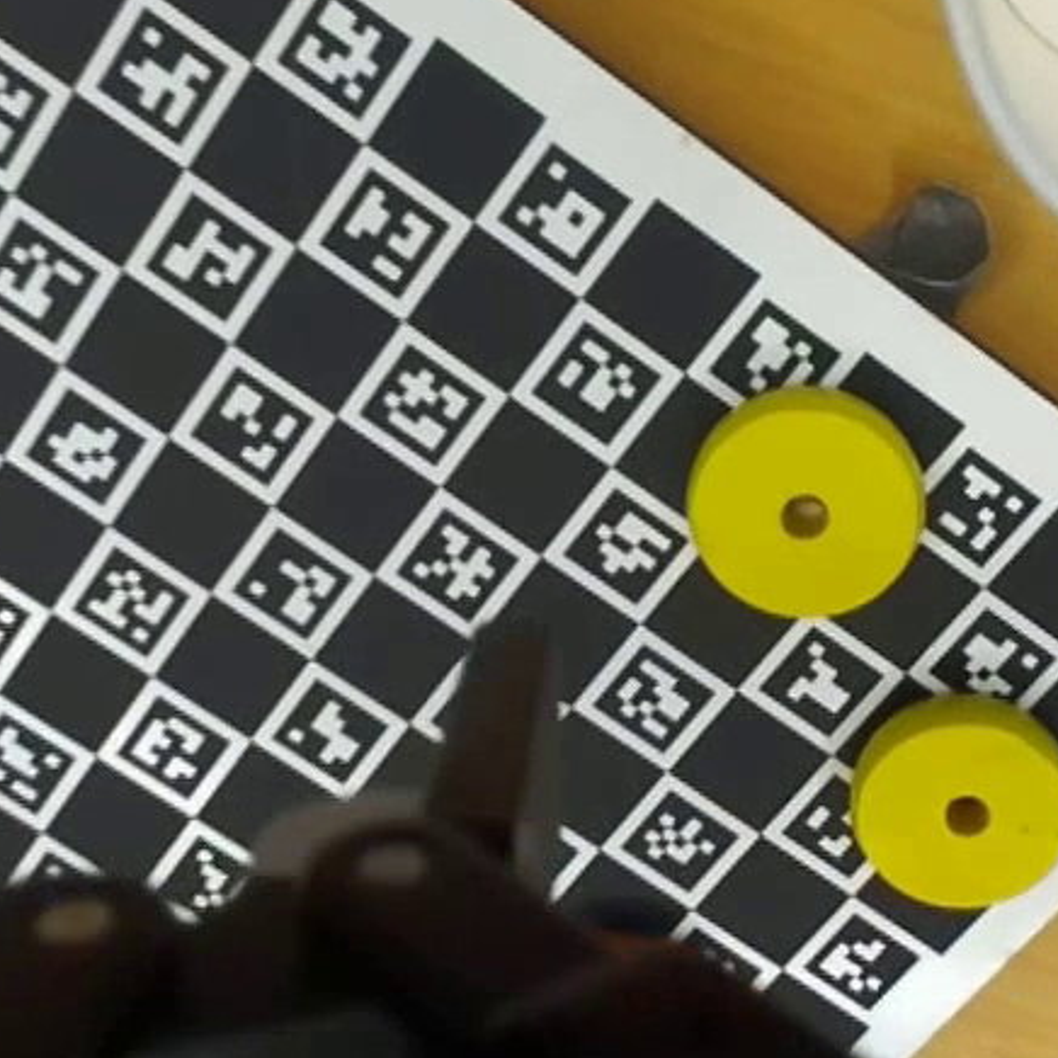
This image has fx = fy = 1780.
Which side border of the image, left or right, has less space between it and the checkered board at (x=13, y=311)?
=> Left.
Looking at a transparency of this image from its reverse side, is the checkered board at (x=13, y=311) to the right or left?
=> Right.
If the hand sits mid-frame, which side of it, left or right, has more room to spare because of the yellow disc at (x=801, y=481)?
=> Left.
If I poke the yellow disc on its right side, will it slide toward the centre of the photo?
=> Yes.
